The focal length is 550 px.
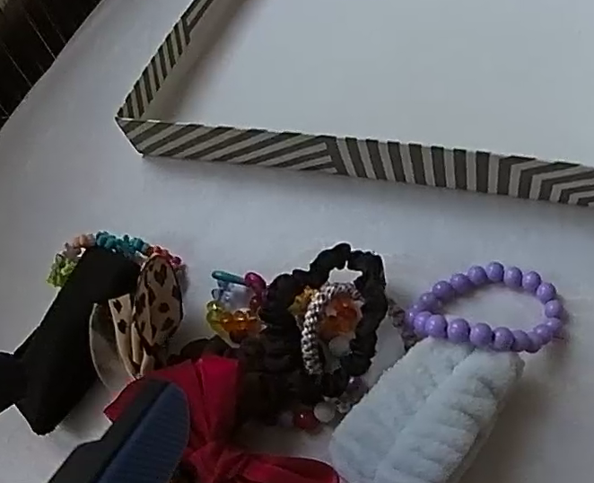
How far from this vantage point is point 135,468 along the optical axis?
3.66 inches

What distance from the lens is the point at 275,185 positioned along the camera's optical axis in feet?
1.040

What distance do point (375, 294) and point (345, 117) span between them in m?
0.138

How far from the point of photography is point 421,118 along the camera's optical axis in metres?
0.315

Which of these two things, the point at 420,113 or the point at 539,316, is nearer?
the point at 539,316

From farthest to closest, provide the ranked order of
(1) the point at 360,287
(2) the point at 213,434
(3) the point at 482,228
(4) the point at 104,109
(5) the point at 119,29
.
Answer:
(5) the point at 119,29 > (4) the point at 104,109 > (3) the point at 482,228 > (1) the point at 360,287 > (2) the point at 213,434

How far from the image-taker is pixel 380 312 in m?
0.231

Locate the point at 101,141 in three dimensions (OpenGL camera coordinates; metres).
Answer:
(-0.145, 0.071, -0.382)

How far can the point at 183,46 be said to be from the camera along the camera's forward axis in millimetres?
380

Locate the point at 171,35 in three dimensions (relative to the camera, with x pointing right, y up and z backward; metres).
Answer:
(-0.094, 0.144, -0.368)

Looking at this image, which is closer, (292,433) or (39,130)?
(292,433)

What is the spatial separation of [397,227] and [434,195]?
1.08 inches

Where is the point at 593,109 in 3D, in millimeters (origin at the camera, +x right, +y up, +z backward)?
(174, 80, -286)

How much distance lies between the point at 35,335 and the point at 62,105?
22.2 cm

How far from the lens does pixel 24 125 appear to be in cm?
42.5

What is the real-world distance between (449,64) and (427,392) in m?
0.220

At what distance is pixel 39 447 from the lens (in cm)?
27.5

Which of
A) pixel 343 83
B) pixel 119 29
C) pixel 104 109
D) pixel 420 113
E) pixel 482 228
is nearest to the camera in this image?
pixel 482 228

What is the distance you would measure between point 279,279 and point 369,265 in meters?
0.041

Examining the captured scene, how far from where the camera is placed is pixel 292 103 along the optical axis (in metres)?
0.347

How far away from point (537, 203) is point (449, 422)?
134 millimetres

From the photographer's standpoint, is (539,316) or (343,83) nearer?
(539,316)

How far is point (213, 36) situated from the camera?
1.324 feet
